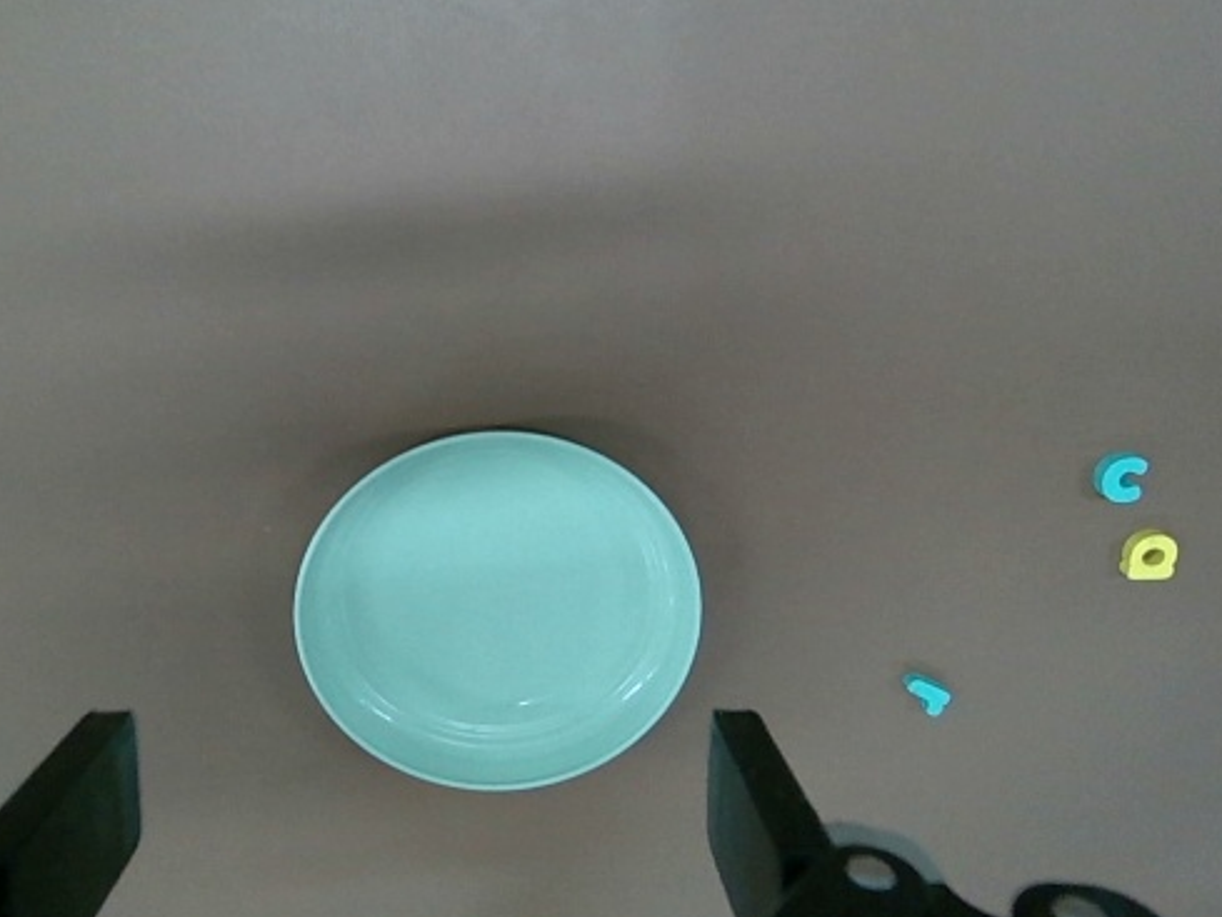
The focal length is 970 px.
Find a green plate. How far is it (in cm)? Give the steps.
Pixel: (498, 593)
Edges: (296, 609), (698, 609)
Apparent size = 698 - 296 = 402 px
Physical size ≈ 19.6 cm
Distance from the camera = focal length × physical size / apparent size = 970 × 19.6 / 402 = 47.3 cm
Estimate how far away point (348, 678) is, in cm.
48.9
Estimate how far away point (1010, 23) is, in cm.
41.9
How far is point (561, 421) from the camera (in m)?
0.467
